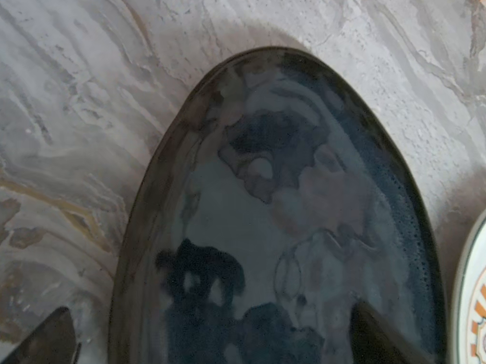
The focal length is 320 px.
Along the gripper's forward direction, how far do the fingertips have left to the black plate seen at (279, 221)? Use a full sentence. The along-axis distance from the fingertips to the black plate seen at (279, 221) works out to 4.9 cm.
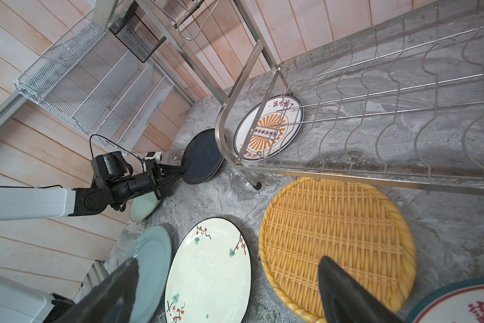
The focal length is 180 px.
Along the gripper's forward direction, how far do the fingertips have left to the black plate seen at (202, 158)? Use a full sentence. The along-axis distance from the fingertips to the black plate seen at (202, 158) works out to 41.8 cm.
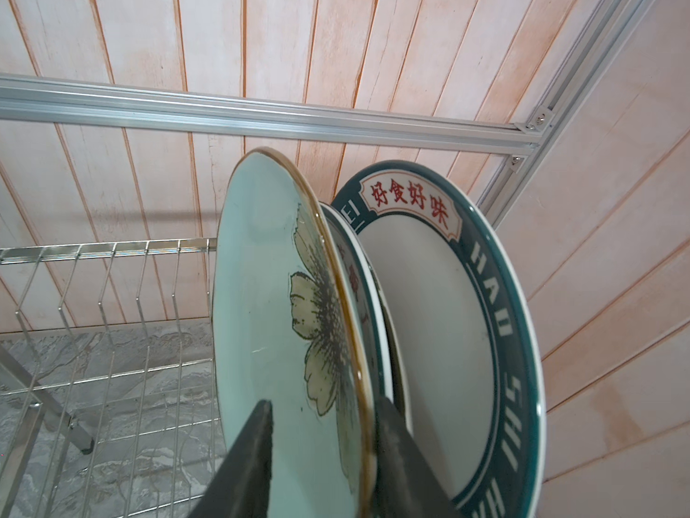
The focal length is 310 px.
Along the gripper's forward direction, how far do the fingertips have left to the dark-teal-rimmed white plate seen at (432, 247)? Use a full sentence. The along-axis distance from the fingertips to the dark-teal-rimmed white plate seen at (432, 247) works out to 7.2 cm.
